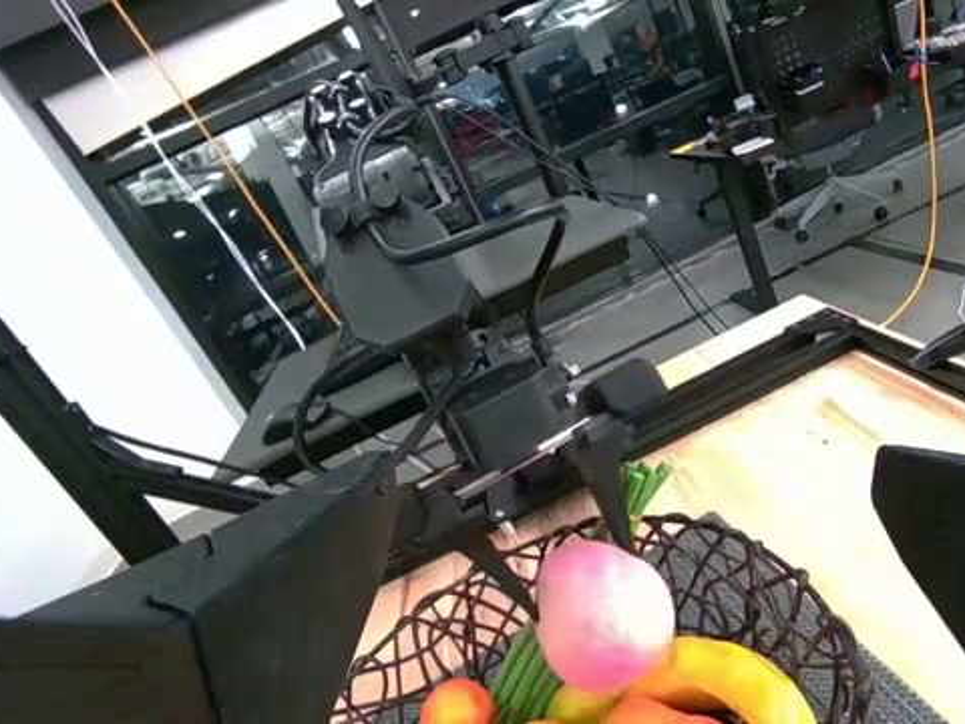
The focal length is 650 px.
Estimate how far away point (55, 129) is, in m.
3.005
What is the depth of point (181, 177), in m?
3.227
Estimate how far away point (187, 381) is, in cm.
322.4
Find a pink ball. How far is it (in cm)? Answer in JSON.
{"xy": [608, 616], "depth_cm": 33.9}
